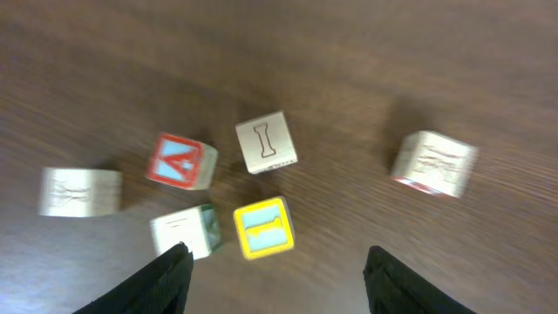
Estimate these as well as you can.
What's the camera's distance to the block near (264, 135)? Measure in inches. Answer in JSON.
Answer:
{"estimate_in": 6.7}
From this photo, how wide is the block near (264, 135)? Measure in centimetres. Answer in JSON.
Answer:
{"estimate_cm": 3.0}
